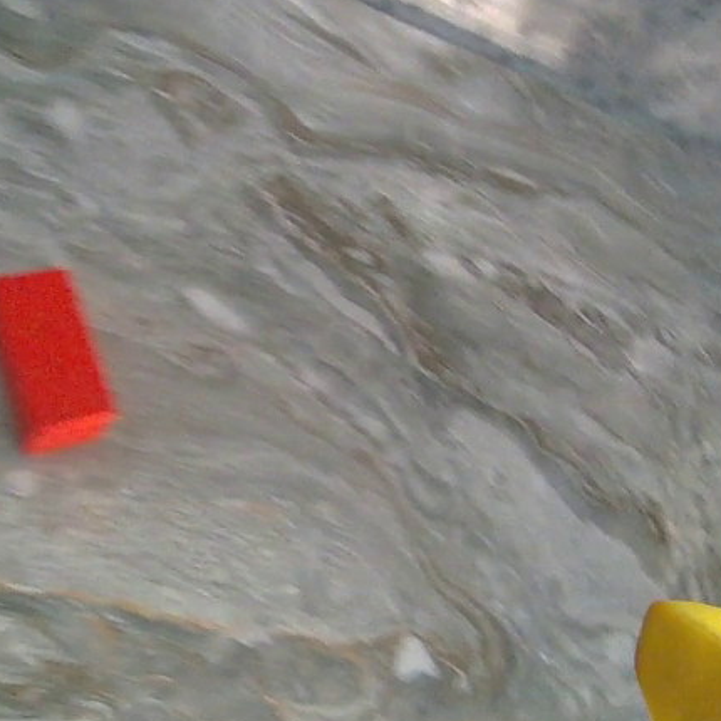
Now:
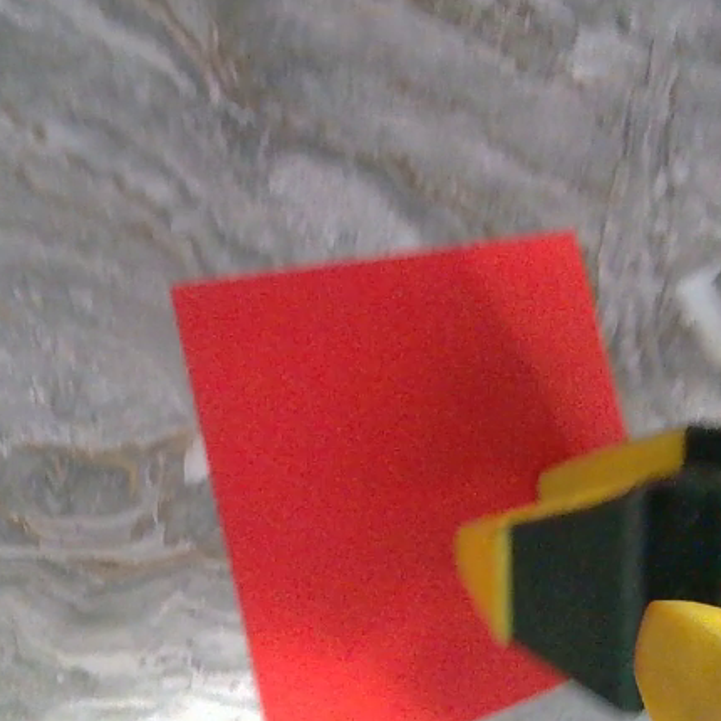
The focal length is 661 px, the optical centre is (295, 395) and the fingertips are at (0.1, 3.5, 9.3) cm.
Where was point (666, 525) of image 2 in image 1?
out of view
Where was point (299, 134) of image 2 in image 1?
[464, 393]
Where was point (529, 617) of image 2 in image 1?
out of view
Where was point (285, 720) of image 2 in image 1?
out of view
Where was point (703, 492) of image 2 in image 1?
out of view
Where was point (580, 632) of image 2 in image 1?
out of view
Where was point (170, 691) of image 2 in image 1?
out of view
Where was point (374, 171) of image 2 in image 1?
[515, 427]
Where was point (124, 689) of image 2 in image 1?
out of view
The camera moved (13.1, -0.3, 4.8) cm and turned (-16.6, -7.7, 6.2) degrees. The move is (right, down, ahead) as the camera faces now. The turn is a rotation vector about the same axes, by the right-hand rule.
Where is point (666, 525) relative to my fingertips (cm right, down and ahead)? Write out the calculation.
Match in image 1: out of view, so can't triangulate
Depth by eye ~ 16.8 cm
Right of the camera ~ 9.6 cm
Down from the camera ~ 3.4 cm
From the fingertips = (right, down, depth) - fingertips = (9.6, 3.4, 16.8) - (0.1, 3.5, 9.3) = (9.5, -0.1, 7.5) cm
Would the fingertips close on that exact spot? no
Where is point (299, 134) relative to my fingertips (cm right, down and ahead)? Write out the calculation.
Match in image 1: (464, 393)
Lens distortion: small
With the camera's turn undone = (464, 393) rotated by (16.6, 7.7, -6.2) degrees = (562, 165)
Shift in x = 562 - 299 = 263 px
Pixels from centre = 562 - 295 = 267 px
Depth = (focal length * move right - pixels from centre * move ahead) / shift = (661 * 13.1 - 267 * 4.8) / 263 = (8659.1 - 1281.6) / 263 = 7377.5 / 263 = 28.1 cm
Right of the camera = (x - centre x) * depth / focal length = (299 - 295) * 28.1 / 661 = 0.2 cm
Down from the camera = (y - centre y) * depth / focal length = (134 - 395) * 28.1 / 661 = -11.1 cm
From the fingertips = (right, down, depth) - fingertips = (0.2, -11.1, 28.1) - (0.1, 3.5, 9.3) = (0.1, -14.6, 18.8) cm
Would the fingertips close on that exact spot? no
